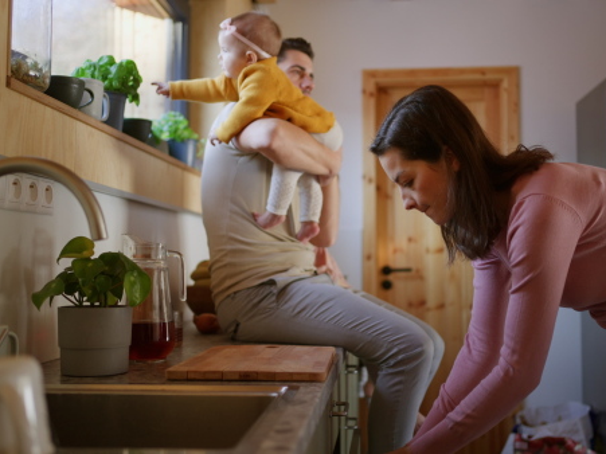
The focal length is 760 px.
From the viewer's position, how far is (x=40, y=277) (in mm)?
1451

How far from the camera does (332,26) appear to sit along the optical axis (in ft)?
13.2

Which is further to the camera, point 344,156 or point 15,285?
point 344,156

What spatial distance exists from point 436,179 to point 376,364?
0.60 meters

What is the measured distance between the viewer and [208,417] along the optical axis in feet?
3.66

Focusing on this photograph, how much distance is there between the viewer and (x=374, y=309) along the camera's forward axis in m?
1.74

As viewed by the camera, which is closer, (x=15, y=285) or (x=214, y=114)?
(x=15, y=285)

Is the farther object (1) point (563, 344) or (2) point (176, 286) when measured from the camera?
(1) point (563, 344)

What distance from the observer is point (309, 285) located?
180cm

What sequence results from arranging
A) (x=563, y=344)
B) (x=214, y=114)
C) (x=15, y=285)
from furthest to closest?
(x=563, y=344)
(x=214, y=114)
(x=15, y=285)

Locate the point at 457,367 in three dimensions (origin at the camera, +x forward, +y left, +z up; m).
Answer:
(1.51, -0.31, -0.28)

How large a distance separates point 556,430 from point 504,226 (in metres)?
2.34

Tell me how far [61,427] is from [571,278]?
892 mm

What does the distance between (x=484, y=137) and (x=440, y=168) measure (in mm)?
100

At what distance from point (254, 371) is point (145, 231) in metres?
0.99

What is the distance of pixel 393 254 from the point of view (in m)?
4.01

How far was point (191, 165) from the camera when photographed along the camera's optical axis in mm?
2671

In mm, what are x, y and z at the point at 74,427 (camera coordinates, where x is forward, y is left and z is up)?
(1111, 335, -294)

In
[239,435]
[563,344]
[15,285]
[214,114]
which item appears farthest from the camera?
[563,344]

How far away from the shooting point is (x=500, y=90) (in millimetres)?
3936

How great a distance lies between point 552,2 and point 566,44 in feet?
0.77

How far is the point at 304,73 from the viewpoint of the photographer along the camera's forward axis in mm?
2322

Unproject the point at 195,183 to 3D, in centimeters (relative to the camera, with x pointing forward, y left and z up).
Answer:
(257, 36, 15)
